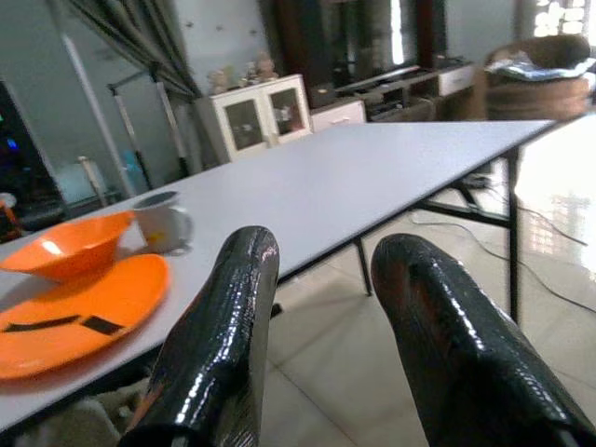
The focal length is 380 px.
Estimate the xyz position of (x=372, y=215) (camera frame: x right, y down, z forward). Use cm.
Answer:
(10.3, -0.6, 53.8)

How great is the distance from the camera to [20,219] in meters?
0.916

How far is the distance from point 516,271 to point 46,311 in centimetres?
93.4

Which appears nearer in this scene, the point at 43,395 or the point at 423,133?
the point at 43,395

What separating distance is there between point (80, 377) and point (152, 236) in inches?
10.08

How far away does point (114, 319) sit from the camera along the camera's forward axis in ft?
1.366

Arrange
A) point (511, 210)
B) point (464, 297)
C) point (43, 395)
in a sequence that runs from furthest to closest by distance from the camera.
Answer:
point (511, 210) > point (43, 395) > point (464, 297)

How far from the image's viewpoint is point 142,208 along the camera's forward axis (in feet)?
1.945

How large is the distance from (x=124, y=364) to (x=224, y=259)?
0.337 metres

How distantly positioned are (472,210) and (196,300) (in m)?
0.954

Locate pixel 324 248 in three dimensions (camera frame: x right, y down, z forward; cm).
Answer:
(3.2, 3.6, 47.8)

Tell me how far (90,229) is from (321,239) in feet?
1.306

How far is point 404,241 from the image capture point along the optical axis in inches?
3.55

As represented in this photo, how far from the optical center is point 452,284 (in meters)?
0.069

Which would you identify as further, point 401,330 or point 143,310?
point 143,310

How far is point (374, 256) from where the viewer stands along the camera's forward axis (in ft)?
0.351

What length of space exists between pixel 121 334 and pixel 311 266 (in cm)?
21.9

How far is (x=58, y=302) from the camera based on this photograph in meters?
0.485

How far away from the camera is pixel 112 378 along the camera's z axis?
1.159 ft

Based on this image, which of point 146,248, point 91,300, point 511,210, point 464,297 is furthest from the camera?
point 511,210

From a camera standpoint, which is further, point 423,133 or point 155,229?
point 423,133

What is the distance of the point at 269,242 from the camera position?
9.8cm

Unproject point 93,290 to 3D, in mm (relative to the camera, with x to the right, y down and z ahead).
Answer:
(-270, 92, 499)
